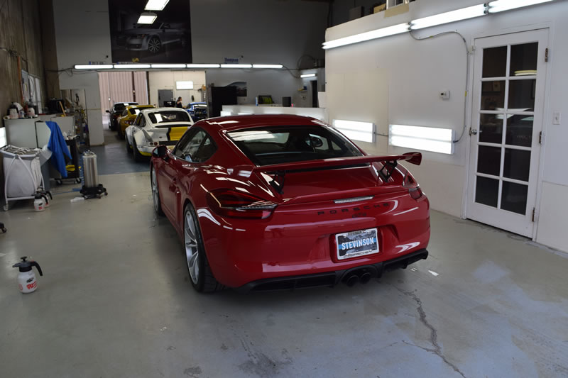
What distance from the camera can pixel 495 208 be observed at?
16.4ft

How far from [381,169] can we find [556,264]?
200 centimetres

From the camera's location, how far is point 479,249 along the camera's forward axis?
171 inches

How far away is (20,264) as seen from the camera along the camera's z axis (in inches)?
136

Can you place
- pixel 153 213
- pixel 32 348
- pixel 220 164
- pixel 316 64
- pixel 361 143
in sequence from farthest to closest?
pixel 316 64
pixel 361 143
pixel 153 213
pixel 220 164
pixel 32 348

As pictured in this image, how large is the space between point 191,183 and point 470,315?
7.44 feet

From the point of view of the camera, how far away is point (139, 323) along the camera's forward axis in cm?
302

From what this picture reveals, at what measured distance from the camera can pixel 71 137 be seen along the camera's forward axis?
885 centimetres

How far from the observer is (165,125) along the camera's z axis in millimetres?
10453

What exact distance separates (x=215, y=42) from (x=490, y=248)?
16.5m

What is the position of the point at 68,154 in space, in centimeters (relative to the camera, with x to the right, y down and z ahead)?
(-386, -62, 797)

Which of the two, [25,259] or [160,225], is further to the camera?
[160,225]

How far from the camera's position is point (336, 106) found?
26.8 feet

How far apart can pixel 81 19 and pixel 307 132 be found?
629 inches

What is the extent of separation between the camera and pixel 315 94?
19.0 metres

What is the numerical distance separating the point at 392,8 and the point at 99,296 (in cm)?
543

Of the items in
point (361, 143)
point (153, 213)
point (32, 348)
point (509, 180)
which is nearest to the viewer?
point (32, 348)

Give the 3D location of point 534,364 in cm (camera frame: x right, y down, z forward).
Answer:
(139, 98, 248)

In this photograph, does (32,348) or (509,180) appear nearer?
(32,348)

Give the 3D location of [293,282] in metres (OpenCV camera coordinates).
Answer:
(0.06, 0.60, 2.84)

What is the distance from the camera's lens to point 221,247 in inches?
114

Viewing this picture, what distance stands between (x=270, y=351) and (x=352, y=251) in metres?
0.81

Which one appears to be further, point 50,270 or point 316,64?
point 316,64
